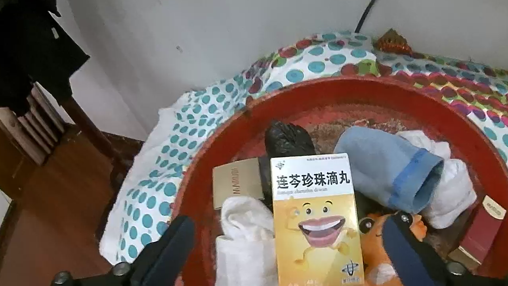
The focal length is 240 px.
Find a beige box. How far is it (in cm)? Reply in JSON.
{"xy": [238, 183], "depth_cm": 20.4}
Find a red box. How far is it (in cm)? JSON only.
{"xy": [481, 233], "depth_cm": 14.8}
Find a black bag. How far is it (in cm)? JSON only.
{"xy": [287, 138], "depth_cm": 23.9}
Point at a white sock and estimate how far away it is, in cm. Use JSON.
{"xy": [246, 252], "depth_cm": 15.0}
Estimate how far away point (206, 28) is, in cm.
48.7
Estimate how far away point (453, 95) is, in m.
0.29
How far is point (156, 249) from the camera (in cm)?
7.3
